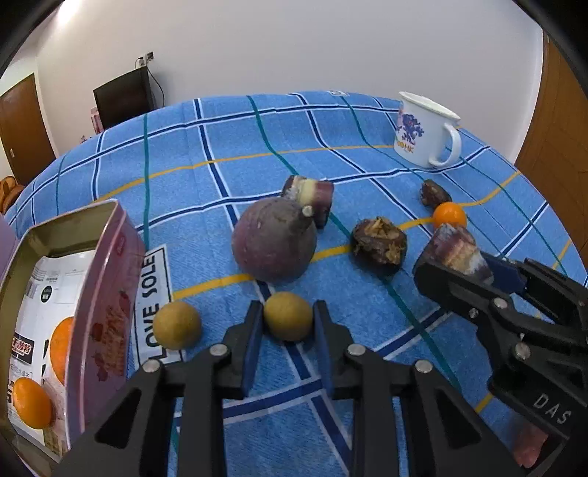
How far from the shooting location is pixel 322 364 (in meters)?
0.09

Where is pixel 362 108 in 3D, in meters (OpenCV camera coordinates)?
(0.124, -0.237, 0.301)

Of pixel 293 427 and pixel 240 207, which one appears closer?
pixel 293 427

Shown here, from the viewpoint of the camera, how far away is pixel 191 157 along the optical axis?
23.3 centimetres

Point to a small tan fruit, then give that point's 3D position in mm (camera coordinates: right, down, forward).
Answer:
[287,321], at (0, 34, 105)

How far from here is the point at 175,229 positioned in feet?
0.55

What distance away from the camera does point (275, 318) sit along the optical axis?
0.11 metres

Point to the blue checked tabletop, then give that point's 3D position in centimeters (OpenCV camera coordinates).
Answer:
[221, 154], at (-7.9, -11.5, 24.1)

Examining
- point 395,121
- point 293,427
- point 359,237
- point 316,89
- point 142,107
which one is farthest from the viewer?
point 142,107

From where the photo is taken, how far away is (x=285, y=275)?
125mm

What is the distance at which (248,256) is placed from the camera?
0.12 meters

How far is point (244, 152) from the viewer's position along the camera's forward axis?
249 mm

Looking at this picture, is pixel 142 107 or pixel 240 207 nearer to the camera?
pixel 240 207

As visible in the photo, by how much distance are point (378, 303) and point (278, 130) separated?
0.25 metres

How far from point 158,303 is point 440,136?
0.36 metres

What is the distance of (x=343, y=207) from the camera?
0.630ft

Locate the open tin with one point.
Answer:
(92, 294)

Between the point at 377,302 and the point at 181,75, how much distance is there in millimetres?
1672

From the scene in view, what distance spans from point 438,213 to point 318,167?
0.14m

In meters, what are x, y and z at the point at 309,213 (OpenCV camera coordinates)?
(0.010, -0.017, 0.102)
